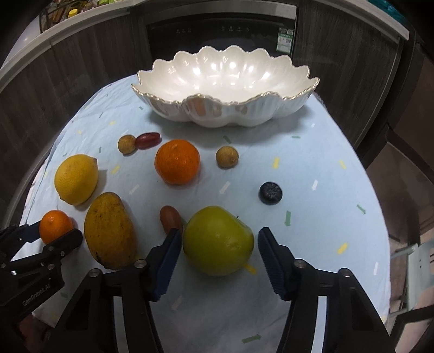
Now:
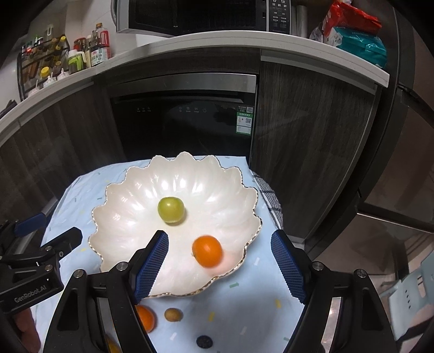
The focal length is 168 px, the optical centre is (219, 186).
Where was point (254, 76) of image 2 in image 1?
[294, 7]
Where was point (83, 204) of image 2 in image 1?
[115, 94]
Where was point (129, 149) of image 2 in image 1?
hidden
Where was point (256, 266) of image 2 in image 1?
[312, 128]
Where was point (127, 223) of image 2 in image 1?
[171, 91]
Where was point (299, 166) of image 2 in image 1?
[333, 90]
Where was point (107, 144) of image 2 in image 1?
[137, 67]
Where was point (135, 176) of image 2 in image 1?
[184, 58]
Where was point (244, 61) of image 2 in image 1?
out of view
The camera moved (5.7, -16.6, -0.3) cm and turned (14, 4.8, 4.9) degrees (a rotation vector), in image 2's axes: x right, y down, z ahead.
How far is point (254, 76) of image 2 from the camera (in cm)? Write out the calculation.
Same point in image 1: (294, 7)
Lens distortion: too large to triangulate
Estimated depth ≈ 33.9 cm
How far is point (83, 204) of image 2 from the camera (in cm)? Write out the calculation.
Same point in image 1: (115, 94)
Lens distortion: too large to triangulate
Estimated depth ≈ 32.3 cm
